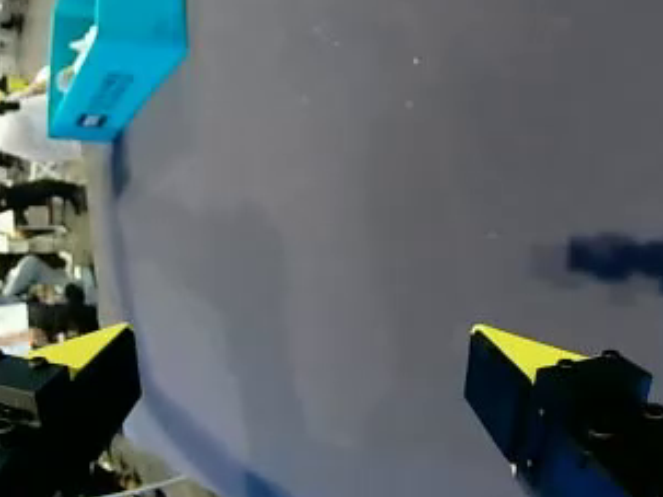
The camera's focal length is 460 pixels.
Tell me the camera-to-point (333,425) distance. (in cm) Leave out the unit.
42.9
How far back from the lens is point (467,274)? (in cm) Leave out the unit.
31.4
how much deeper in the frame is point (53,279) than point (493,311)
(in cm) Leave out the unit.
309.3
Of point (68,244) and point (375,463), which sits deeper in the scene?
point (68,244)
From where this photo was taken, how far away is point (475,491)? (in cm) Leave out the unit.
31.8
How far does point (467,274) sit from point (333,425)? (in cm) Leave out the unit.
21.3
